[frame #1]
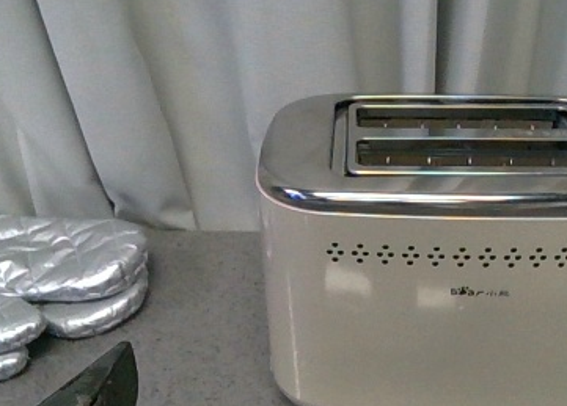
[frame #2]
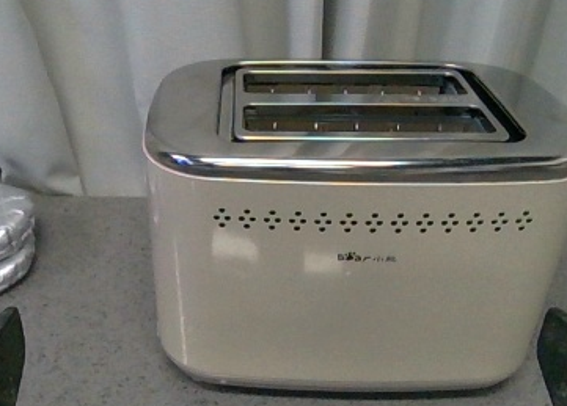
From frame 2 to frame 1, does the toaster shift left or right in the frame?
Right
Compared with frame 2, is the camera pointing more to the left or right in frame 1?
Left
